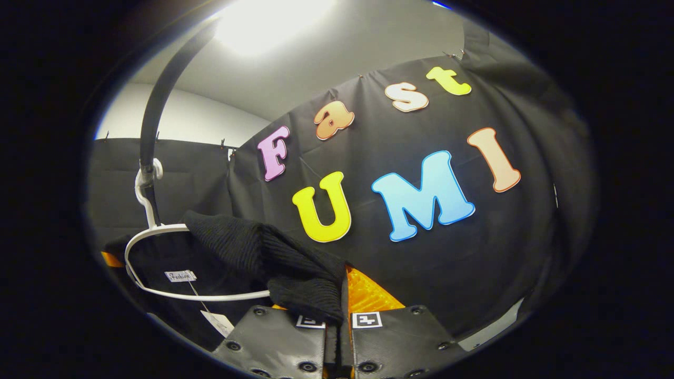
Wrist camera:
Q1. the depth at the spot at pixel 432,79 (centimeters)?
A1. around 59.1 cm

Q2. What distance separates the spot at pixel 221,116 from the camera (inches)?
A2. around 77.1 in

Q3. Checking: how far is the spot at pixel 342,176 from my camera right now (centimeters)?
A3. around 75.9 cm

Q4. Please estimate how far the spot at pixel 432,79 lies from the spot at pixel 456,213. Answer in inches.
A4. around 31.2 in

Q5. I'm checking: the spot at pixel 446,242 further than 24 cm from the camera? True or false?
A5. true

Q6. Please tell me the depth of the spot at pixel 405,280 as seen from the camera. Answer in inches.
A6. around 22.0 in

